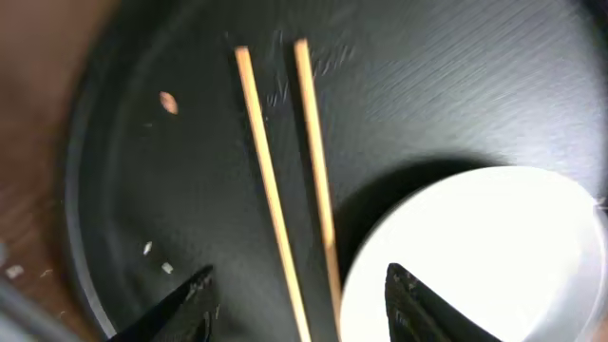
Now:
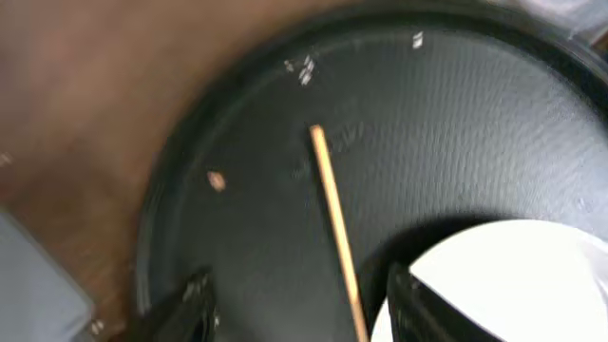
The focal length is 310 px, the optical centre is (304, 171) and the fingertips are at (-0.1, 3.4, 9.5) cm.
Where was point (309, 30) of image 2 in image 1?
out of view
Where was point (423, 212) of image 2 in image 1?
[411, 152]
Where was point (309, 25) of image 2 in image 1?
out of view
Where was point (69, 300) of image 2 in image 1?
out of view
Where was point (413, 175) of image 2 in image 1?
[406, 110]
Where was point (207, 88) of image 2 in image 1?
out of view
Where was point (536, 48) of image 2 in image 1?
out of view
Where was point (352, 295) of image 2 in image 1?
[327, 241]
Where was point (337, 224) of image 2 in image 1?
[316, 162]
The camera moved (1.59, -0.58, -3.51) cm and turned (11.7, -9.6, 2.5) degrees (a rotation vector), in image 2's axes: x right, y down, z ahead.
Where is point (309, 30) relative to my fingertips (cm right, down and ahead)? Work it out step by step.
Same point in image 1: out of view, so can't triangulate
Depth by eye ≈ 19.7 cm
Right of the camera = (x - centre x) × depth / focal length = (309 - 304) × 19.7 / 310 = 0.3 cm
Down from the camera = (y - centre y) × depth / focal length = (30 - 171) × 19.7 / 310 = -9.0 cm
Offset = (right, down, depth) - fingertips = (0.3, -9.0, 19.7) - (-0.1, 3.4, 9.5) = (0.4, -12.4, 10.2) cm
If I closed now, would that point be between the fingertips? no
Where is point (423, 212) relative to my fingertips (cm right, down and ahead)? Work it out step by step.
Same point in image 1: (411, 152)
Lens distortion: small
Corrected for the turn = (411, 152) rotated by (-11.7, 9.6, -2.5) degrees = (475, 210)
Disparity in x = 475 - 423 = 52 px
Pixels from centre = 475 - 304 = 171 px
Depth = (focal length × move right - pixels from centre × move ahead) / disparity = (310 × 1.59 - 171 × (-3.51)) / 52 = (492.9 - (-600.21)) / 52 = 1093.11 / 52 = 21.0 cm
Right of the camera = (x - centre x) × depth / focal length = (423 - 304) × 21.0 / 310 = 8.1 cm
Down from the camera = (y - centre y) × depth / focal length = (212 - 171) × 21.0 / 310 = 2.8 cm
Offset = (right, down, depth) - fingertips = (8.1, 2.8, 21.0) - (-0.1, 3.4, 9.5) = (8.2, -0.6, 11.5) cm
If I closed now, would that point be between the fingertips? no
